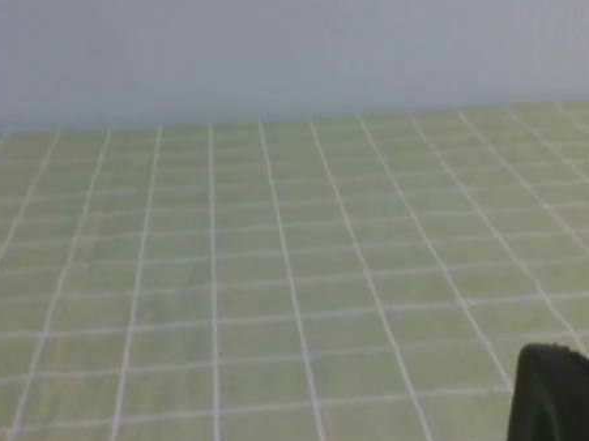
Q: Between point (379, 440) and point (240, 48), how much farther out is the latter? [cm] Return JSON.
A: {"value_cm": 35}
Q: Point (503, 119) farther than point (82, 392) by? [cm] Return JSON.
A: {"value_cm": 31}
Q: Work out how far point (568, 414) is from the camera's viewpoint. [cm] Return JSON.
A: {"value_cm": 9}
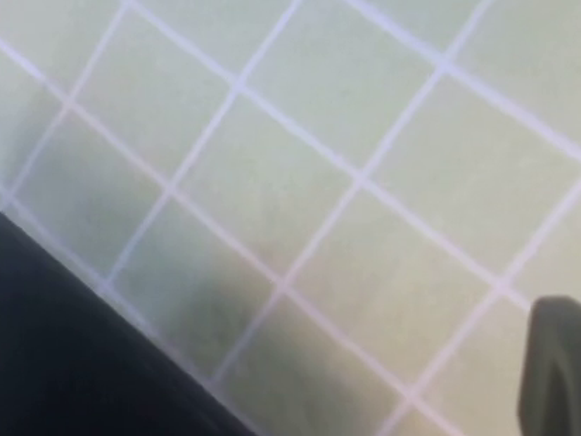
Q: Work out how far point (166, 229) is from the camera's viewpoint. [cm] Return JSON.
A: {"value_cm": 30}
